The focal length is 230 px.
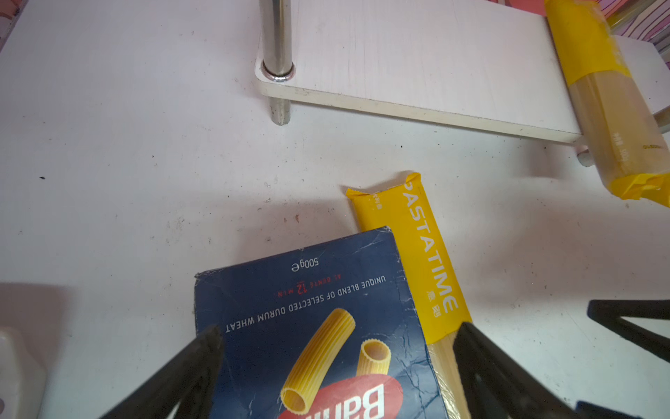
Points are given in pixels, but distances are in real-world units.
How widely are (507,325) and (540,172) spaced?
213 millimetres

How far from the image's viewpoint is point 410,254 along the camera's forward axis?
226mm

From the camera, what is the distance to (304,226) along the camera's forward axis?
0.244 m

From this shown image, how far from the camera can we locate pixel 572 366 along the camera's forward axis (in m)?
0.252

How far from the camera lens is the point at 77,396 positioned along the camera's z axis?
0.171 metres

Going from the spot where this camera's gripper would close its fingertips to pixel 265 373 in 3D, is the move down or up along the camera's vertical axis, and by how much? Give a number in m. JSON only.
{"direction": "down", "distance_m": 0.043}

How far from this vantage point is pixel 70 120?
0.232 m

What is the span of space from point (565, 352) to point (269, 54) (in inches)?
16.19

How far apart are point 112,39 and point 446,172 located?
423 millimetres

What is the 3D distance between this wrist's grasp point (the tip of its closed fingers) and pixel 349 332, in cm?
6.7

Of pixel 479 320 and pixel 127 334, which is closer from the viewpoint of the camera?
pixel 127 334

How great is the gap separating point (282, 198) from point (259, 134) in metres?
0.077

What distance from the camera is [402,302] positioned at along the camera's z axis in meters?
0.166

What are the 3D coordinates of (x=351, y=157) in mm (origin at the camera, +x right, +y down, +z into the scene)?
(17, -53, 281)

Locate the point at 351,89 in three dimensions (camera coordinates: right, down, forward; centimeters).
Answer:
(1.4, -10.6, 23.0)

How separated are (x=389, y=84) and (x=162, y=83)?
25.2 centimetres

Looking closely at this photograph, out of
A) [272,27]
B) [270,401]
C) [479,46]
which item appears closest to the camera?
[270,401]

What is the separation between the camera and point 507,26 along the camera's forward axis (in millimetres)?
319

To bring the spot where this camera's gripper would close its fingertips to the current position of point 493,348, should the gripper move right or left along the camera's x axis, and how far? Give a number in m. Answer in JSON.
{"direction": "right", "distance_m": 0.053}

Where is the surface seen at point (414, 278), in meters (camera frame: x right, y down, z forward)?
(0.072, 0.064, 0.219)

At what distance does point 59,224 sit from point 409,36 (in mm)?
386

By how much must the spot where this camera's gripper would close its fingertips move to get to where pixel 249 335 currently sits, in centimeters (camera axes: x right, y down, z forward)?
(-5.3, 2.4, 4.9)

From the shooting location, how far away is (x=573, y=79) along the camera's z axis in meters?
0.293

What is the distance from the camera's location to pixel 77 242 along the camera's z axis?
0.659 ft

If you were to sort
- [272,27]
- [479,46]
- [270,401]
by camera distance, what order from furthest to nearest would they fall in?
1. [479,46]
2. [272,27]
3. [270,401]

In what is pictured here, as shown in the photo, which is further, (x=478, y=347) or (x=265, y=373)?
(x=265, y=373)

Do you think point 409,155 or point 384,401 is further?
point 409,155
